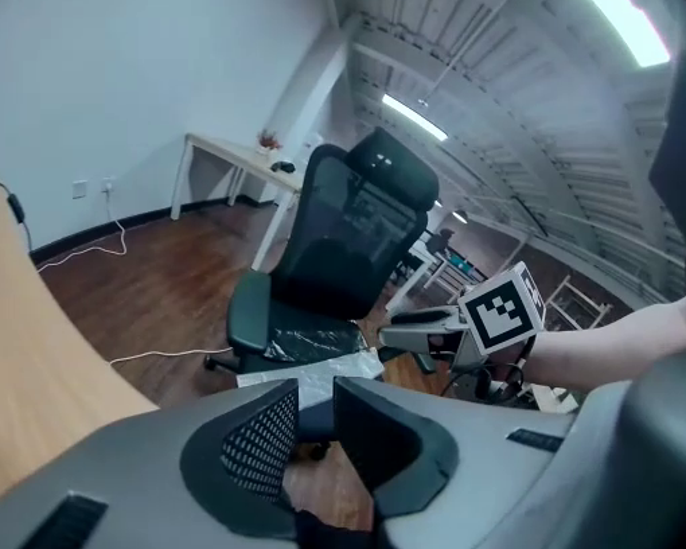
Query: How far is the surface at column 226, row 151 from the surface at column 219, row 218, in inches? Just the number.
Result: 32.7
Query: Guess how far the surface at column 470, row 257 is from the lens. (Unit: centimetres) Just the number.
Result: 447.0
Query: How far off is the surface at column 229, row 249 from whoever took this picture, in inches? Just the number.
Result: 56.7
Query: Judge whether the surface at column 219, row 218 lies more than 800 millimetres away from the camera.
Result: yes
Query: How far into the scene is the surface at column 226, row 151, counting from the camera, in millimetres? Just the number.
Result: 1048
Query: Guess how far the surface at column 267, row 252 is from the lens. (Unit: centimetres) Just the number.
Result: 139.6
